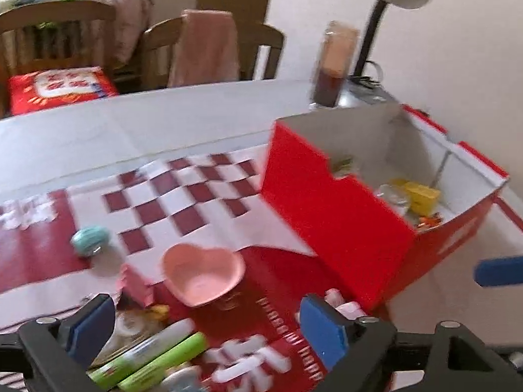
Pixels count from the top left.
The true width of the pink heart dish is 73 mm.
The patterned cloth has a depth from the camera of 347 mm.
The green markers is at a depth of 280 mm.
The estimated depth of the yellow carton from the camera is 441 mm.
